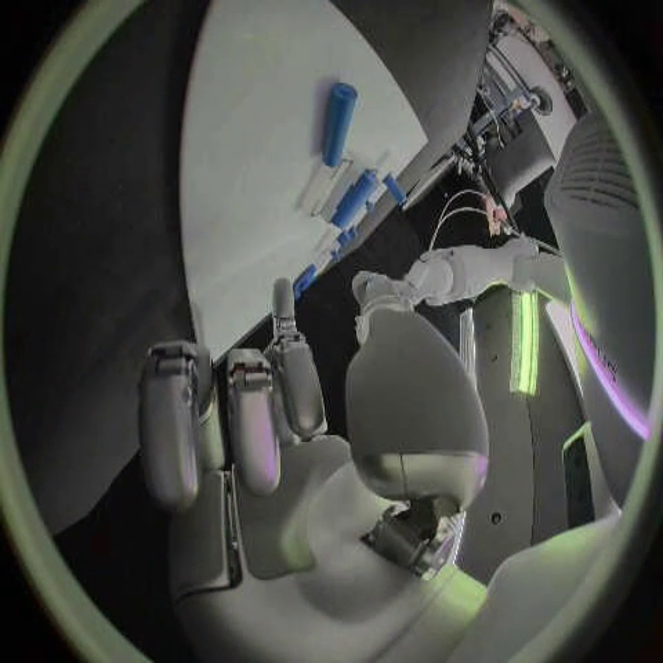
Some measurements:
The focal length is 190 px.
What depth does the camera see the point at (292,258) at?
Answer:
Approx. 10.1 inches.
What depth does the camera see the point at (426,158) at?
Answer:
Approx. 13.5 inches.
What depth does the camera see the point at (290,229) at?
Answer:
Approx. 7.2 inches.
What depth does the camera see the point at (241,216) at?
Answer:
Approx. 4.2 inches.
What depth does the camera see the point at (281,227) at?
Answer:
Approx. 6.4 inches.
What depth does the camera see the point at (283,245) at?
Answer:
Approx. 7.9 inches.
